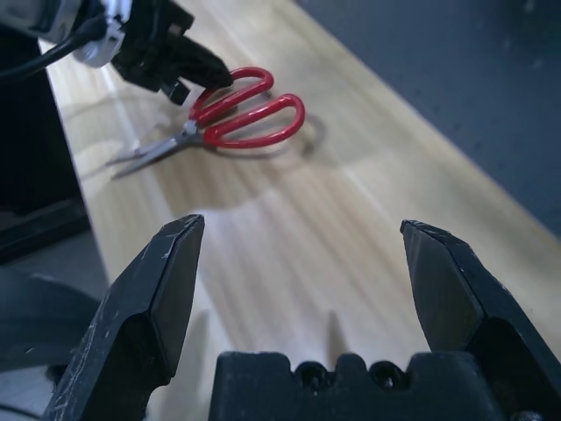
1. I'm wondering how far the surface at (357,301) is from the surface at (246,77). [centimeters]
23.9 centimeters.
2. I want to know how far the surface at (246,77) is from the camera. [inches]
13.6 inches.
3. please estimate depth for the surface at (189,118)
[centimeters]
29.7 centimeters.
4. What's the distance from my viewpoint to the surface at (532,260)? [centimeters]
23.5 centimeters.
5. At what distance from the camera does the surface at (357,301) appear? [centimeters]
22.0 centimeters.
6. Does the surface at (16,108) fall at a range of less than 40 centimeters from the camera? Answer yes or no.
No.
